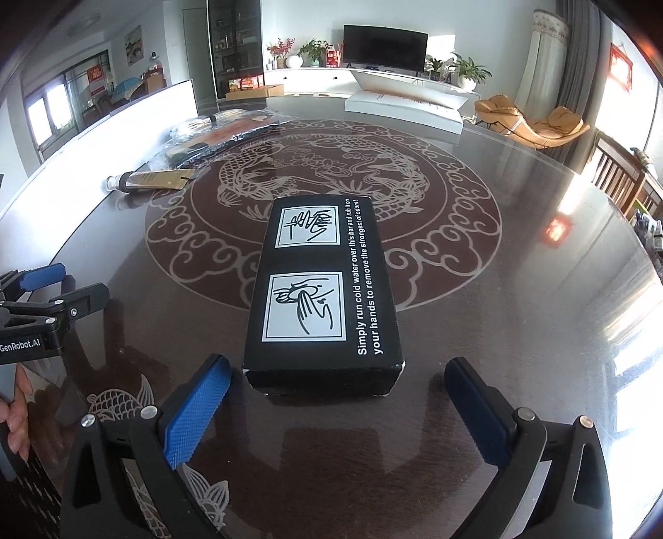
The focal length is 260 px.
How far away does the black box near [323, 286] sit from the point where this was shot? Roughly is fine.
10 cm
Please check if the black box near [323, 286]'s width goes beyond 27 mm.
yes
